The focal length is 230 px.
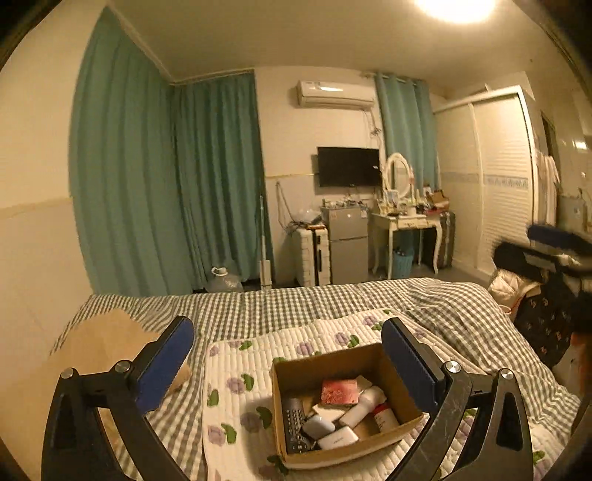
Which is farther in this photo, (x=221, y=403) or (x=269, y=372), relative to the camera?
(x=269, y=372)

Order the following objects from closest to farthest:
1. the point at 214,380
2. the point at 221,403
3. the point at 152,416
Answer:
the point at 152,416 → the point at 221,403 → the point at 214,380

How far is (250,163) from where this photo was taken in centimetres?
225.9

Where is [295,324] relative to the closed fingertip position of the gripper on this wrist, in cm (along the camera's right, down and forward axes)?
(2.5, 16.6, 49.1)

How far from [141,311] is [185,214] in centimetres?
182.0

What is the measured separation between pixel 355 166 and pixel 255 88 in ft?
4.703

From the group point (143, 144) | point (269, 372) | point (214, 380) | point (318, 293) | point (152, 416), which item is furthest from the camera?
point (143, 144)

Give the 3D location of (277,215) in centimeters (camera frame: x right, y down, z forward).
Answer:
(-9.8, -39.9, 240.0)

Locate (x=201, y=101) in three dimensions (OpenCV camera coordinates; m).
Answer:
(-0.959, -1.702, 2.009)

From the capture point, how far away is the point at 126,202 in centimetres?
118.2

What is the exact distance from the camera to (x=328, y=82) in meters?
1.904

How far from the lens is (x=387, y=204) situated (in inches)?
88.79

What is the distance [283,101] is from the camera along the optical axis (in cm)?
209.0

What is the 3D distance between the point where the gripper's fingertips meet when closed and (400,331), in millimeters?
66

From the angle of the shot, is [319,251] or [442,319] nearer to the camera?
[442,319]

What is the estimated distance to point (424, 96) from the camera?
6.797 ft

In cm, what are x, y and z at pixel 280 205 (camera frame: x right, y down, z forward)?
(-6.6, -50.0, 237.8)

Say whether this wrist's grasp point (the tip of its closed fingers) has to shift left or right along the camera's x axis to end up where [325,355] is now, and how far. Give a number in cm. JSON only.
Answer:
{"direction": "right", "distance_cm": 7.1}

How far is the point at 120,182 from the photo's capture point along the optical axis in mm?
1133

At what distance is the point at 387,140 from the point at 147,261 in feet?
8.923

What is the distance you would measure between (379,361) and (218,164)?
2357mm

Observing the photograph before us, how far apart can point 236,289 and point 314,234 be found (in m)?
0.843

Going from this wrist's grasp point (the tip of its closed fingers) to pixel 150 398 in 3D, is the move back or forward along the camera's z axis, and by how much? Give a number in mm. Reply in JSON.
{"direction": "back", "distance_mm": 69}

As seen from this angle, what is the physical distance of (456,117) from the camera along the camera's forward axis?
1792 mm

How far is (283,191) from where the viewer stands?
7.691ft

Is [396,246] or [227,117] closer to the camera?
[227,117]

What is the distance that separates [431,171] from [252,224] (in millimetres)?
2362
